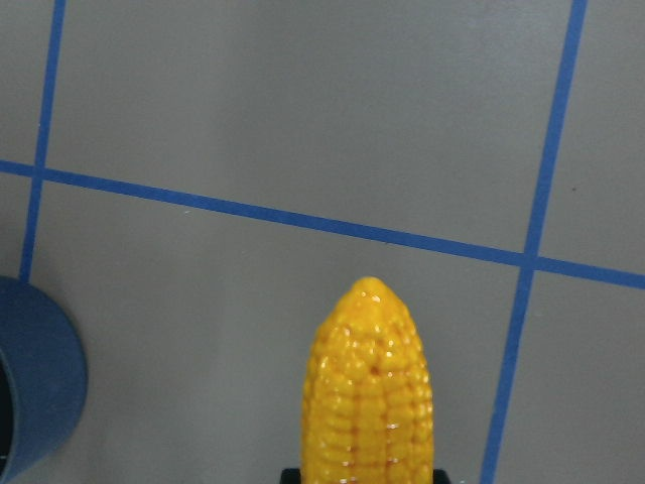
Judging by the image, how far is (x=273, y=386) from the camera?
0.37 metres

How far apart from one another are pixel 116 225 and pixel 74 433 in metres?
0.18

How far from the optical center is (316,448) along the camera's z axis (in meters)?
0.16

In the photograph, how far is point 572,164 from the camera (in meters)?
0.33

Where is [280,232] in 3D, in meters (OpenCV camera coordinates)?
(-0.033, -0.006, 0.364)

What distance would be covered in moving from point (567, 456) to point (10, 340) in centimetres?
40.4

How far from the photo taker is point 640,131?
0.33 meters

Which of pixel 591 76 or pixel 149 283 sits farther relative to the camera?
pixel 149 283

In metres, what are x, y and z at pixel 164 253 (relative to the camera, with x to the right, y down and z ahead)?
(-0.128, 0.011, 0.377)

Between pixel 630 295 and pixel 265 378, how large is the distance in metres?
0.28

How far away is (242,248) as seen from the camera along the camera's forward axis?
14.50 inches

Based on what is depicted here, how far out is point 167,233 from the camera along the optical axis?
0.38 metres

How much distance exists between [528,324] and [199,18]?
0.34 metres

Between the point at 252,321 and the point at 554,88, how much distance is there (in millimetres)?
285

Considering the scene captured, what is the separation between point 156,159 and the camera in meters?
0.38

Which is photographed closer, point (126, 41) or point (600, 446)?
point (600, 446)

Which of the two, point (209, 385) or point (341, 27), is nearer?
point (341, 27)

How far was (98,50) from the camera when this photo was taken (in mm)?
378

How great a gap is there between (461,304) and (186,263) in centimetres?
21.7

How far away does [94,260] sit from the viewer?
0.39m

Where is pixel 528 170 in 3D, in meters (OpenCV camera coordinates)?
(0.150, -0.051, 0.338)
